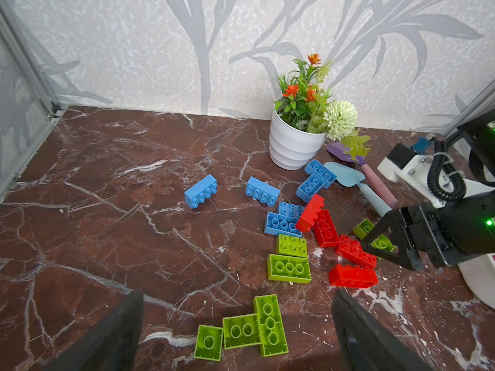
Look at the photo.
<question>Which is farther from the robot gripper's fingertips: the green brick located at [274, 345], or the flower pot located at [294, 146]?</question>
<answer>the flower pot</answer>
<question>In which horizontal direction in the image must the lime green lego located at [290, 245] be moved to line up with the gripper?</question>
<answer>left</answer>
